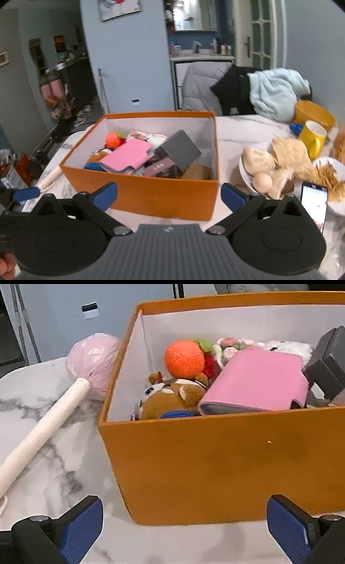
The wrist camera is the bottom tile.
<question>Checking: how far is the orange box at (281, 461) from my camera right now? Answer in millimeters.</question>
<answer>About 231 millimeters</answer>
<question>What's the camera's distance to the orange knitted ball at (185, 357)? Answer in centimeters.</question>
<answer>About 33.4 centimeters</answer>
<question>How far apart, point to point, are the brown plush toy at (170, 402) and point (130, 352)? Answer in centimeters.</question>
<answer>About 7.2 centimeters</answer>
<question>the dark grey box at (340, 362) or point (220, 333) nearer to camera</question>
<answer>The dark grey box at (340, 362)</answer>
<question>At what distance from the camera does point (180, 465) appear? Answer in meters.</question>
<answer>About 0.240 meters</answer>
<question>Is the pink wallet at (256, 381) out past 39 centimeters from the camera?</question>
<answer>No</answer>
